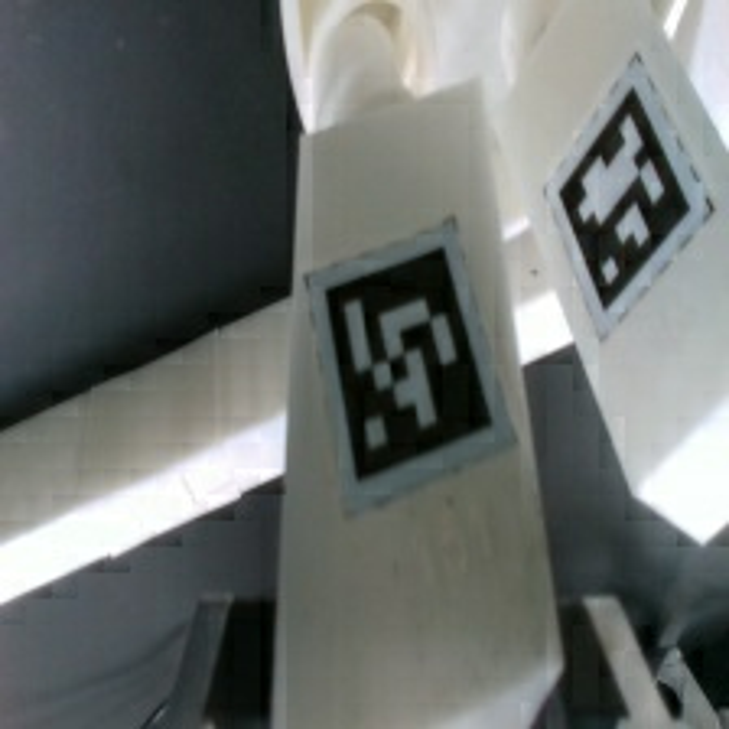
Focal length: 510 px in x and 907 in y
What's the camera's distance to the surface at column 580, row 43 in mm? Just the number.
120
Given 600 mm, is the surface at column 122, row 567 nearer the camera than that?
yes
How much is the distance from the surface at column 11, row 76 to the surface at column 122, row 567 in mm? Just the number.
156
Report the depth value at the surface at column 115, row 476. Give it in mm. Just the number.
180
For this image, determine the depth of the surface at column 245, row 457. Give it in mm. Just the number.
182
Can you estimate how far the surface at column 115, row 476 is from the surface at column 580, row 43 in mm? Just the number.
164
